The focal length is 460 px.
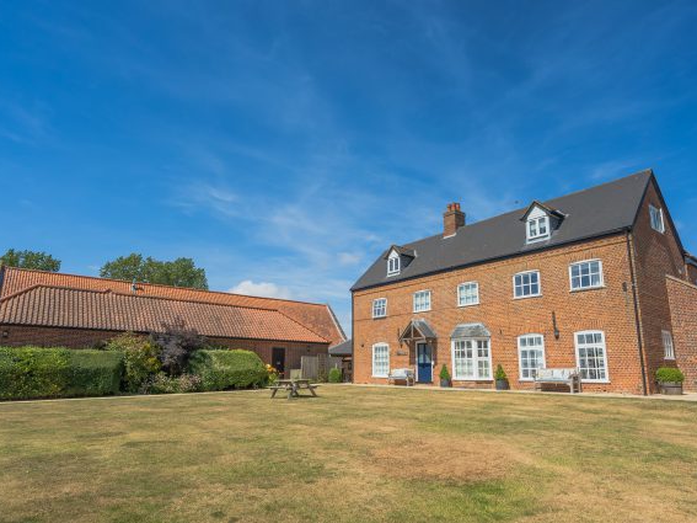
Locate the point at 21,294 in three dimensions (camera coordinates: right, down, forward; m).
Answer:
(-17.20, 1.76, 23.91)

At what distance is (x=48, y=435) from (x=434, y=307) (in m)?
20.6

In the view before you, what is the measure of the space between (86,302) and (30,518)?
81.4 ft

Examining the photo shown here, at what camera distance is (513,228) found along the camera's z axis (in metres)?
24.5

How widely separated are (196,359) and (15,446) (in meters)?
15.6

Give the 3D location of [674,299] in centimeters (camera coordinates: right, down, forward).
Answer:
(1446, 170, 2029)

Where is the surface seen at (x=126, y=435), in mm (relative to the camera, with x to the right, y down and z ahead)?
(-4186, 3264, 8560)

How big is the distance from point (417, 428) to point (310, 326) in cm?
3247

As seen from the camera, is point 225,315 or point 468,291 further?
point 225,315

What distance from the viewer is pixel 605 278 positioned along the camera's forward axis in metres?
19.0

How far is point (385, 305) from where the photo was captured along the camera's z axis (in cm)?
2982

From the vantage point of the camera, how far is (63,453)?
22.7 ft

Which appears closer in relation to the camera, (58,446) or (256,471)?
(256,471)

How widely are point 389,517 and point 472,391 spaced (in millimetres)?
16587

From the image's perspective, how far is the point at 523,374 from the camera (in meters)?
21.2

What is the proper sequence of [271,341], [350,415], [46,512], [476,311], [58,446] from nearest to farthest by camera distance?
[46,512], [58,446], [350,415], [476,311], [271,341]

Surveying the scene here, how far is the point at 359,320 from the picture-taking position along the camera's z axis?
31.6 meters

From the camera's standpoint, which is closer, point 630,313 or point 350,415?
point 350,415

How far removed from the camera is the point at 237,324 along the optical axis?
30.5m

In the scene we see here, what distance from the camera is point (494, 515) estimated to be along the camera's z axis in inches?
171

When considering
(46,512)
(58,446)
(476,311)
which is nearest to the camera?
(46,512)

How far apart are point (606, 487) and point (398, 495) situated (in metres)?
2.47

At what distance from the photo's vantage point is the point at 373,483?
5352mm
